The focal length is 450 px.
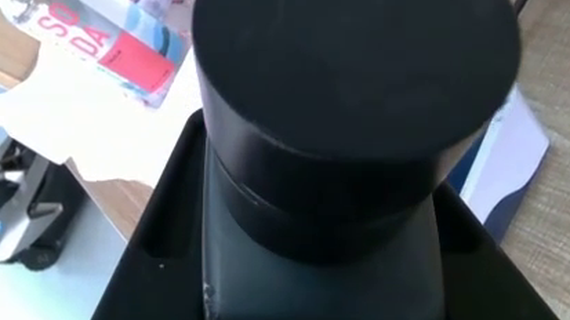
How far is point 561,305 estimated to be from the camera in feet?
0.64

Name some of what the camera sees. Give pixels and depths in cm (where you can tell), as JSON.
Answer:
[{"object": "scanner", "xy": [509, 166]}, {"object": "bottle", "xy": [72, 13], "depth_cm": 26.6}]

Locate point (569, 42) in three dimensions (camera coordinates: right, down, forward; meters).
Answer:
(0.138, -0.058, 0.227)

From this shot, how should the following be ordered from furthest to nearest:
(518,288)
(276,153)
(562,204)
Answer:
(562,204) > (518,288) > (276,153)

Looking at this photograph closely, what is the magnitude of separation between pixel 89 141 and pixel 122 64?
0.200ft

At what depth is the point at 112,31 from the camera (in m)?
0.29

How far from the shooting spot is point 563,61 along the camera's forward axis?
22.5 centimetres

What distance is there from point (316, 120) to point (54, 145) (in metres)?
0.32

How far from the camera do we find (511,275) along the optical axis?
85 mm

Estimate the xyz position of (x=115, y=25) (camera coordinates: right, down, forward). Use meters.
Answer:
(-0.113, -0.089, 0.287)

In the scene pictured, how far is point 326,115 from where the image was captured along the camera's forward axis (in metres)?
0.05

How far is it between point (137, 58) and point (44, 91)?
0.09m

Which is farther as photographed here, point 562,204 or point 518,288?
point 562,204

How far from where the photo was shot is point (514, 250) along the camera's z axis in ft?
0.69

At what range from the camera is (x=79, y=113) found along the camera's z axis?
0.32 meters

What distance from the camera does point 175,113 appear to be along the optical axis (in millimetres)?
271

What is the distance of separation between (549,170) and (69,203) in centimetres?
177.1

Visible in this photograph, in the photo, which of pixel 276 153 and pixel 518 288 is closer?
pixel 276 153
